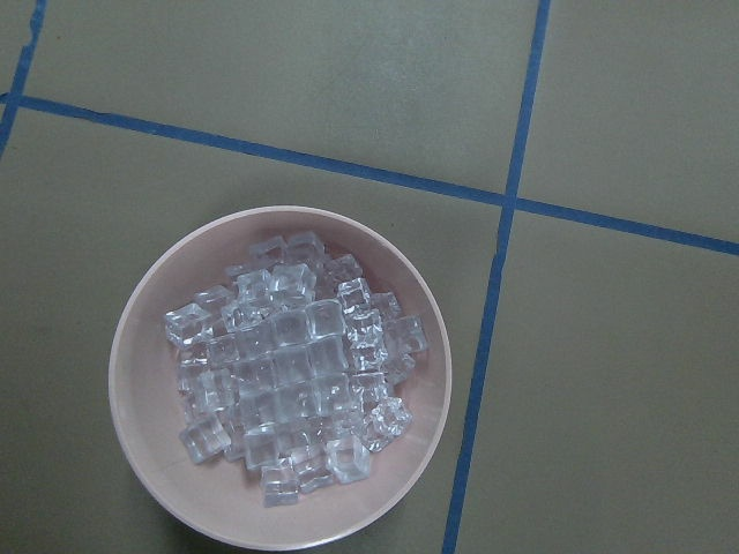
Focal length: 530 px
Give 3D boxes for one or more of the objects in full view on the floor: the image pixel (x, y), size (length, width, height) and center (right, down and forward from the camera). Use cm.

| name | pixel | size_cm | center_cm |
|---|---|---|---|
| pink bowl | [218, 500] | [20.1, 19.9, 9.5] | [-5.4, 6.2, 36.5] |

